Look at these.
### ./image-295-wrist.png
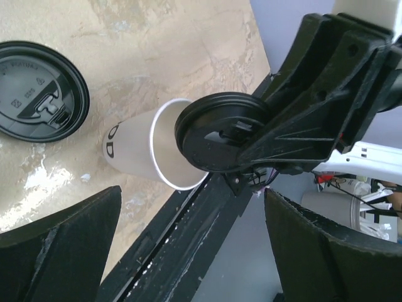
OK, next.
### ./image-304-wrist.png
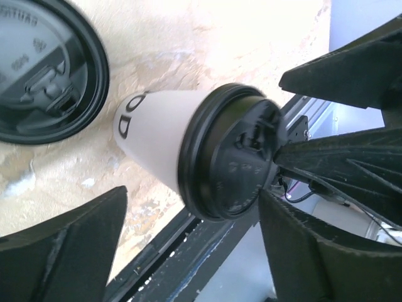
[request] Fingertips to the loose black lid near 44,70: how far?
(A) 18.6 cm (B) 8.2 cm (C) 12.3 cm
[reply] (C) 12.3 cm
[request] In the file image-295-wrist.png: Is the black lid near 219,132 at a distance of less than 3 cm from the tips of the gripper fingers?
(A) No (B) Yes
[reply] (A) No
